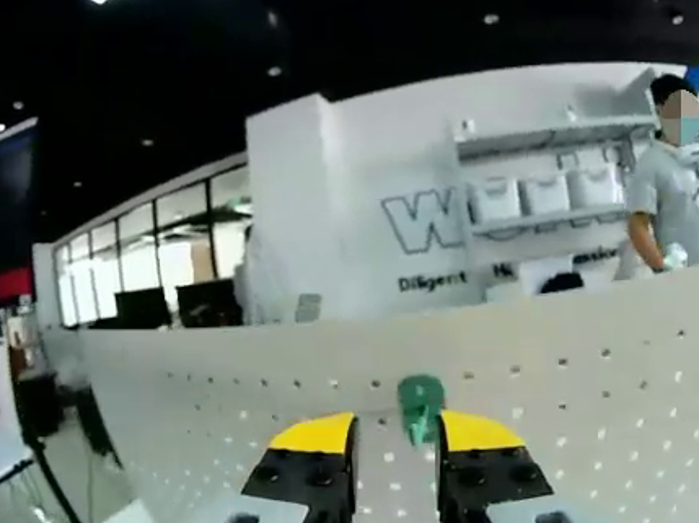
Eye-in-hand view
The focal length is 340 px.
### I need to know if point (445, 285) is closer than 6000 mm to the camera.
yes

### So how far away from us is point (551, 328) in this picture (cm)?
I'd estimate 15.2 cm.

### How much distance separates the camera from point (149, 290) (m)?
The camera is 2.652 m from point (149, 290).

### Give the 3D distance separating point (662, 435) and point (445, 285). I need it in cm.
251.5 cm or so.

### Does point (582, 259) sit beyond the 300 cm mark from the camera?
no

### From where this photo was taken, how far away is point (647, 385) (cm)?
13.1 cm, roughly.

